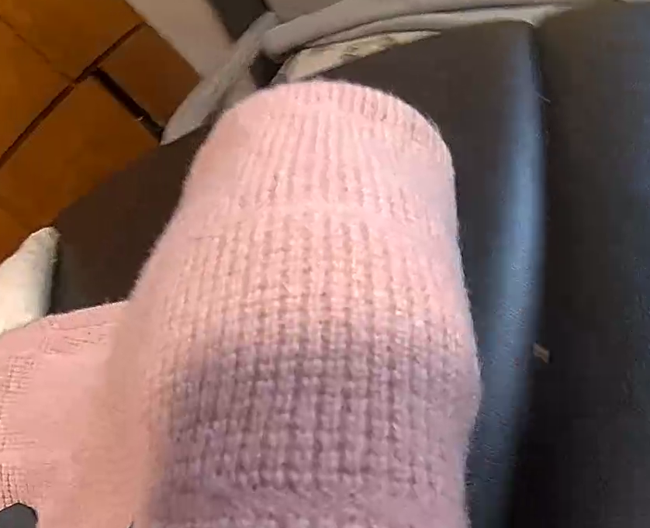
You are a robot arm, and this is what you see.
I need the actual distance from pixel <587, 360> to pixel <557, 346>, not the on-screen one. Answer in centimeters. Best guess: 1.4 centimetres.
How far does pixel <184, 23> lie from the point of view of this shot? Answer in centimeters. Around 128.7 centimetres.
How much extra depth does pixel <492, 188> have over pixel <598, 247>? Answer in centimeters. Pixel <492, 188> sits 5.5 centimetres further back.
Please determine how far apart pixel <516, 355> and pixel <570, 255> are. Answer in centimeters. I get 5.9 centimetres.
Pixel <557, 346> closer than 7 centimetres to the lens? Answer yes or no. no
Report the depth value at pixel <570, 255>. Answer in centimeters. Close to 19.9 centimetres.
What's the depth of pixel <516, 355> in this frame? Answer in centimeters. It's roughly 17.8 centimetres from the lens.
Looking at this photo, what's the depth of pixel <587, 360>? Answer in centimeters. It's roughly 16.2 centimetres from the lens.
